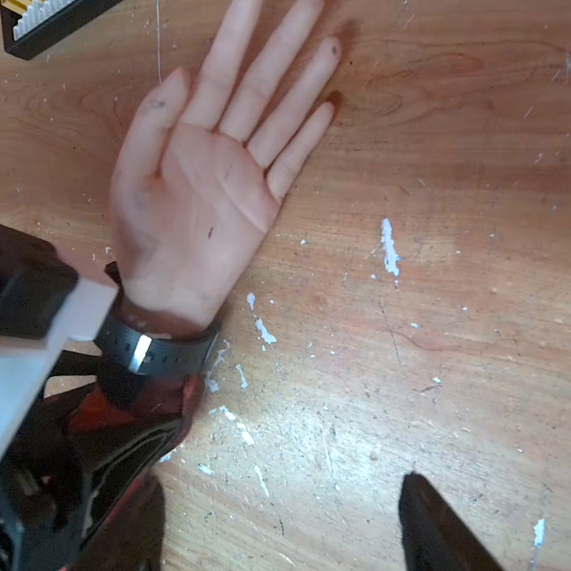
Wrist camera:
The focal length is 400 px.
the watch at (164, 351) left-right relation to gripper:
left
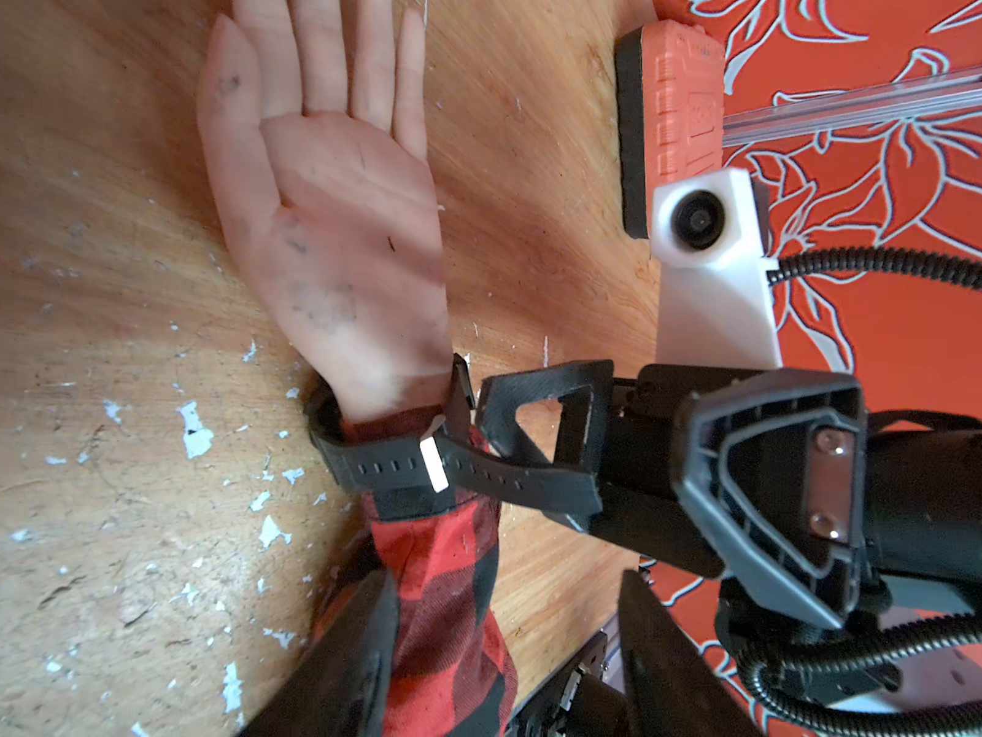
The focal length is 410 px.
the watch at (391, 465) left-right relation to gripper:
left
